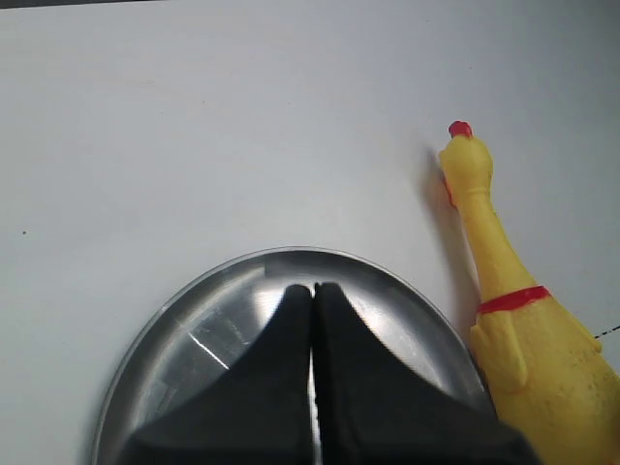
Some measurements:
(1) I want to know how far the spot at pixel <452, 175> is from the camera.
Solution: 383 mm.
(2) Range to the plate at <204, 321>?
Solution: 319 mm.
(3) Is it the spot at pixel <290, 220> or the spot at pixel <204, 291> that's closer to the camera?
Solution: The spot at pixel <204, 291>.
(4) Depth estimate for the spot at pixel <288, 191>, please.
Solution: 381 mm.
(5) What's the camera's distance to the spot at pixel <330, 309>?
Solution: 101 mm.
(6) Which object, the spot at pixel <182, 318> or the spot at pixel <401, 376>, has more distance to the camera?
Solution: The spot at pixel <182, 318>.
